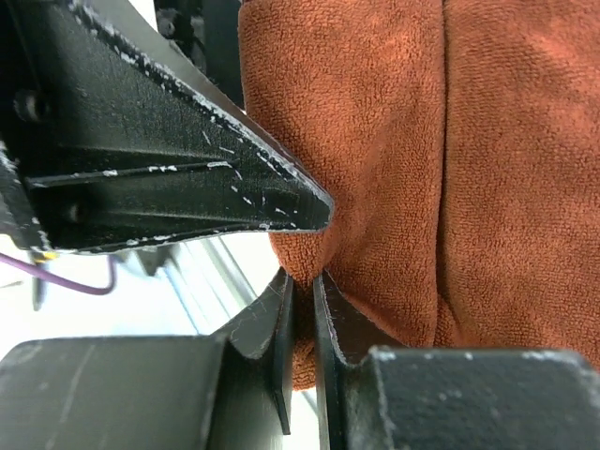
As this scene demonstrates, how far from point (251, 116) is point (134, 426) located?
105 mm

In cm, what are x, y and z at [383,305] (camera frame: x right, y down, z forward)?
(2.8, 2.7, 13.6)

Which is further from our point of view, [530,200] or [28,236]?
[530,200]

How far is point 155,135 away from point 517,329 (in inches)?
5.06

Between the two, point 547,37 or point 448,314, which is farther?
point 448,314

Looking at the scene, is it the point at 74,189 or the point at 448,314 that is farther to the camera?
the point at 448,314

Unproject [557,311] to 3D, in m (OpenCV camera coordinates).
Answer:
(0.081, 0.026, 0.118)

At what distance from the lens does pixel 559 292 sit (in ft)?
0.386

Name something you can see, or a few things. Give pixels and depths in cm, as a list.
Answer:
- brown towel (450,169): 13.4 cm

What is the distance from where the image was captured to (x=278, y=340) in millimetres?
79

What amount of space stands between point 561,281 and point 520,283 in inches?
0.45

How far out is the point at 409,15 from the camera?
0.124m

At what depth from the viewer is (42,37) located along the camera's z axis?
0.078 metres

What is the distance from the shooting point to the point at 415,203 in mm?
132

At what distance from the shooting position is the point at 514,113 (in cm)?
12.1

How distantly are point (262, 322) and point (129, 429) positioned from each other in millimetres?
59

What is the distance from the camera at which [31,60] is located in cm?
8.0

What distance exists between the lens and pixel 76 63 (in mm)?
82
